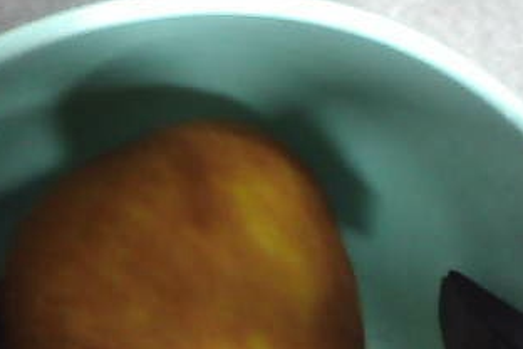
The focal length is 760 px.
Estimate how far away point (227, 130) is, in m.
0.122
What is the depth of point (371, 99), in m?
0.118
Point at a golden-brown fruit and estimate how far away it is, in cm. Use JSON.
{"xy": [183, 316], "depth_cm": 9.9}
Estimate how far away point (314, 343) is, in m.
0.105
